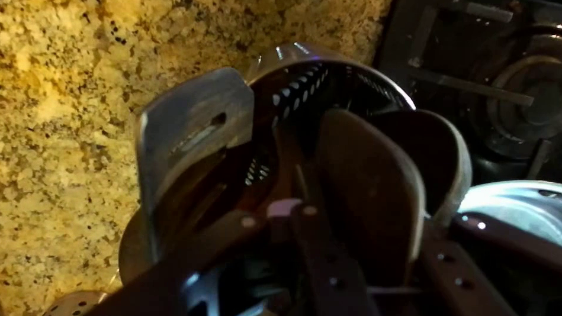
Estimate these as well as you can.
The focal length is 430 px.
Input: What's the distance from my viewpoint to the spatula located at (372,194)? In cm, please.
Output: 12.5
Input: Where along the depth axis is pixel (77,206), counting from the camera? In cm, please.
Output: 44.2
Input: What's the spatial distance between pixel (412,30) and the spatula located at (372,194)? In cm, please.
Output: 30.0
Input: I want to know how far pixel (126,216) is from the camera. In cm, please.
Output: 44.8
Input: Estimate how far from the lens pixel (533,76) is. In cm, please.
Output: 42.1
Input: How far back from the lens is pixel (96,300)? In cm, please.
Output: 44.7
